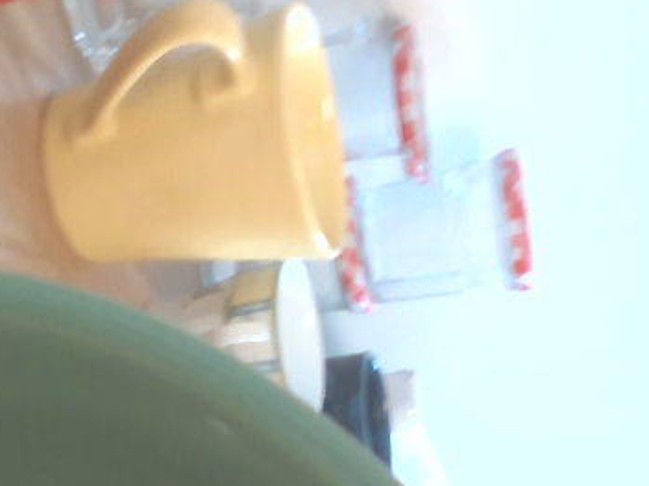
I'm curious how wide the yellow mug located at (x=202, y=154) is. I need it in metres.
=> Around 0.131 metres, I'd say.
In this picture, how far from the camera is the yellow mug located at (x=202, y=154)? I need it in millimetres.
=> Roughly 431 millimetres.
